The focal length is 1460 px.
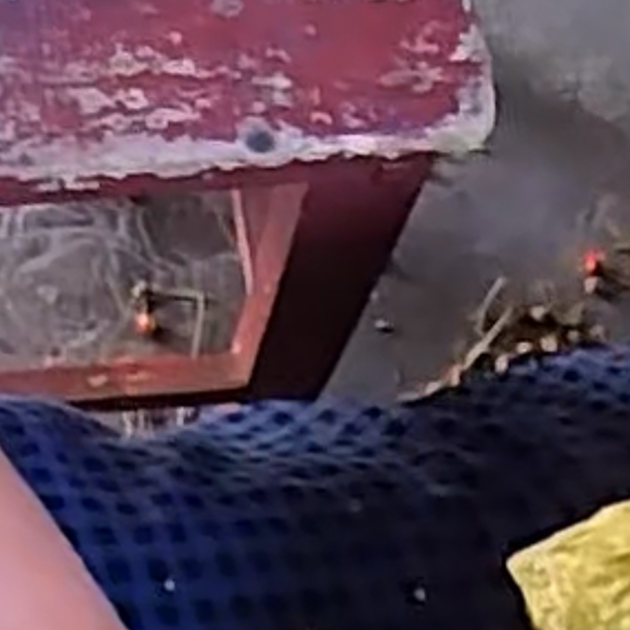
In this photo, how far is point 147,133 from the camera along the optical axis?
1.601 feet

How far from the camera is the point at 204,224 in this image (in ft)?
3.412

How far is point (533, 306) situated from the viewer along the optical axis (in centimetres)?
105.9

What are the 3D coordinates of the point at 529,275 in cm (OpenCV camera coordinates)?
(15.3, -2.9, 107.1)

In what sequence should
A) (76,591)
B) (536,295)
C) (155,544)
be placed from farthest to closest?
(536,295)
(155,544)
(76,591)

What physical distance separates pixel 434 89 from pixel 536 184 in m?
0.615

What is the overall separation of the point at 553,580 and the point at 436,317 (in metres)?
0.630

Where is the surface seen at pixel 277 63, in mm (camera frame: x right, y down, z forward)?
(-13, -88, 509)

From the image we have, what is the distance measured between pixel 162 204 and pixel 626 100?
15.76 inches

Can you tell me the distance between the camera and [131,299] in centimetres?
100.9

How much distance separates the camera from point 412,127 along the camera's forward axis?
0.507m

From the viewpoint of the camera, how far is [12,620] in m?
0.339

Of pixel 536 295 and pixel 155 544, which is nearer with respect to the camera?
pixel 155 544

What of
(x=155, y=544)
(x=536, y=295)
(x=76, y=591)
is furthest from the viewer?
(x=536, y=295)

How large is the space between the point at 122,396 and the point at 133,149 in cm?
30.0

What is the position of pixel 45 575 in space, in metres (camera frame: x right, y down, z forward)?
(-0.065, 0.063, 0.352)

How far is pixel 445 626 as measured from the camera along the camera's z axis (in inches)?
21.36

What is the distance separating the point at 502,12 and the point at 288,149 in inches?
31.68

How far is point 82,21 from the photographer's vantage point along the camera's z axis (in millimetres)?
501

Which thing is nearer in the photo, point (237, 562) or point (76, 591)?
point (76, 591)

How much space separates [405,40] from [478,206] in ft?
1.962

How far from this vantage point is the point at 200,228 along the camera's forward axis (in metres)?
1.041
